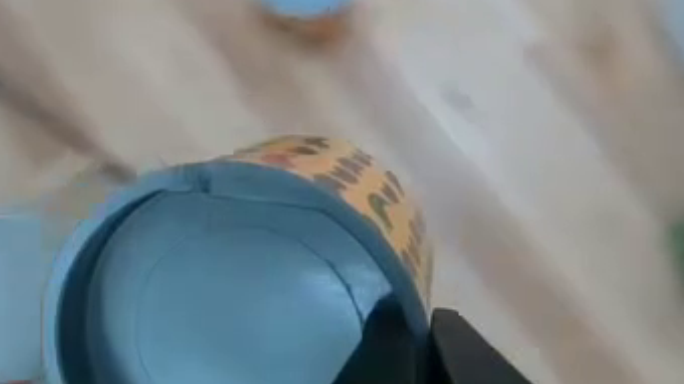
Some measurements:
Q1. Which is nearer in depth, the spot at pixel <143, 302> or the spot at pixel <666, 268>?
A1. spot at pixel <143, 302>

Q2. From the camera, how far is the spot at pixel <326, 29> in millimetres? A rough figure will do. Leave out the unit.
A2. 408

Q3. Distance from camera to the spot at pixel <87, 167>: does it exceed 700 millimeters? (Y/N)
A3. N

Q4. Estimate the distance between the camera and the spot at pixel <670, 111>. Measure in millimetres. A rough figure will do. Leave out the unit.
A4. 399

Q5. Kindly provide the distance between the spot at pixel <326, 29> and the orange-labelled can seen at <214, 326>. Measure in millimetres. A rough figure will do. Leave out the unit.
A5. 314

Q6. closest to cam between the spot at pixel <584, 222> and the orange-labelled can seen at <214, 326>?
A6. orange-labelled can seen at <214, 326>

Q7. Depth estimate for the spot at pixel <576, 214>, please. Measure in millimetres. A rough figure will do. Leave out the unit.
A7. 390

